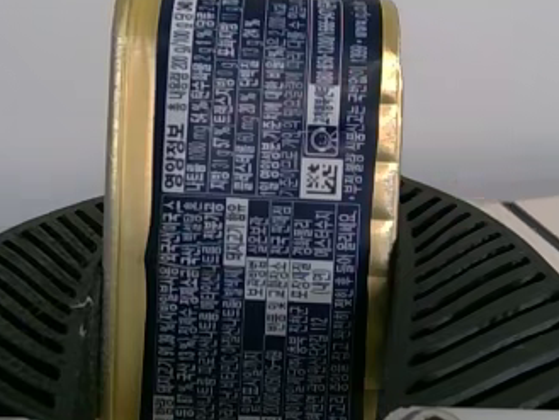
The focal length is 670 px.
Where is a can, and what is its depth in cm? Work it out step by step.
Position in the image: (254, 172)
Endpoints: (106, 228), (393, 239)
Size in pixels = √((393 - 106)² + (239 - 228)²) = 287 px
Real size ≈ 4.5 cm
Distance = focal length × real size / size in pixels = 670 × 4.5 / 287 = 10.5 cm
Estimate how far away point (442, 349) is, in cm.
8.8
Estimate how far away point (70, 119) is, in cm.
36.6
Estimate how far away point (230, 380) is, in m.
0.105
